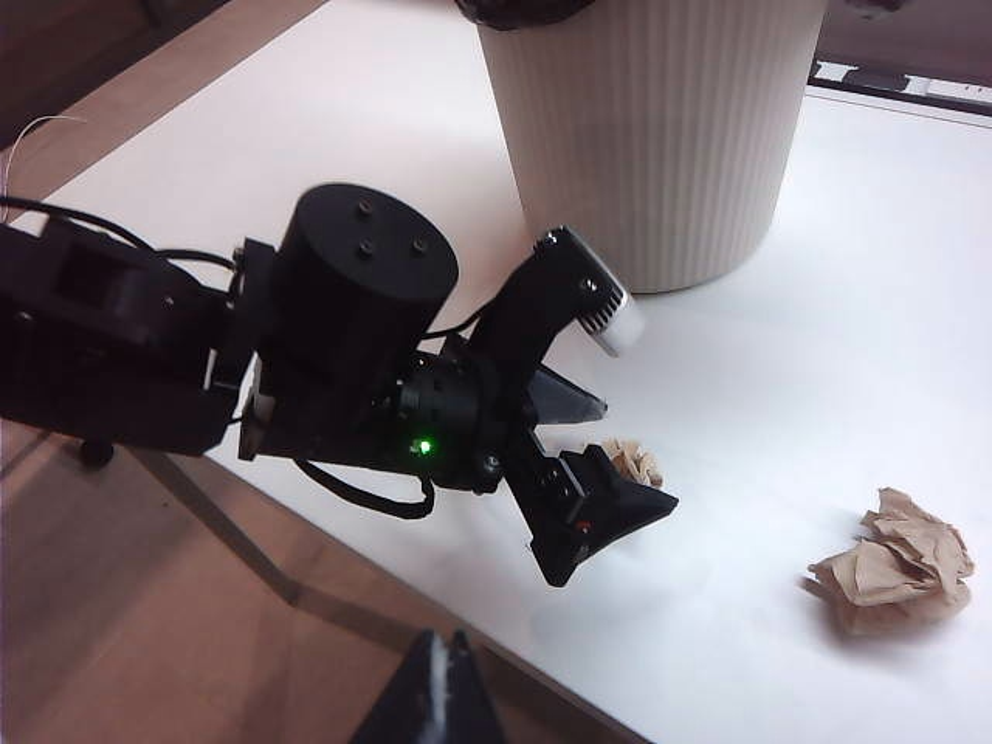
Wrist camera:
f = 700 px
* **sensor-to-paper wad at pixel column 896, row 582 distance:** 330 mm
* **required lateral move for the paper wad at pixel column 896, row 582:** right
